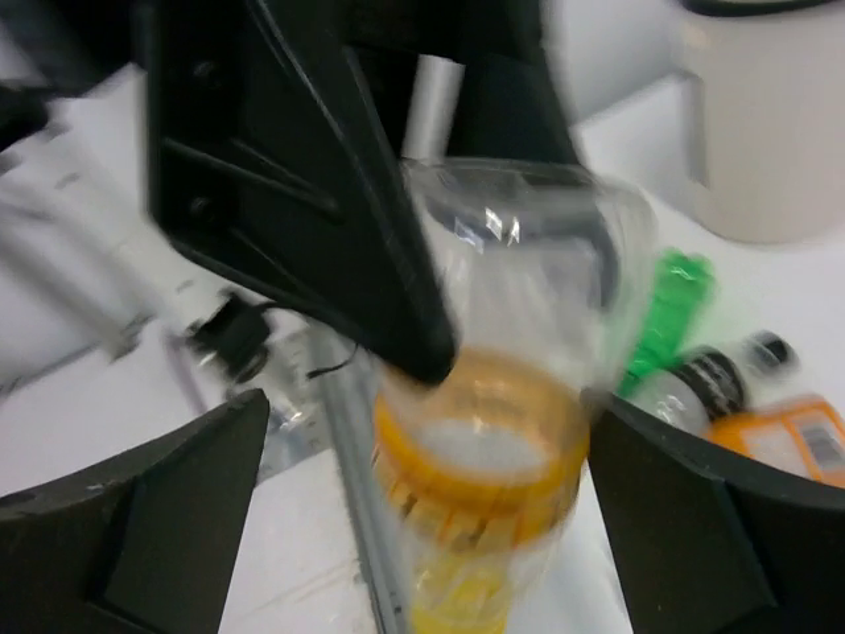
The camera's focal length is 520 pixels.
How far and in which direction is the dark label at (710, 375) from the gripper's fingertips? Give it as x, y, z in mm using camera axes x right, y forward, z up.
(217, 245, -19)
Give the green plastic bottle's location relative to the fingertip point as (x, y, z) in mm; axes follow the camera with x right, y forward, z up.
(239, 330, 58)
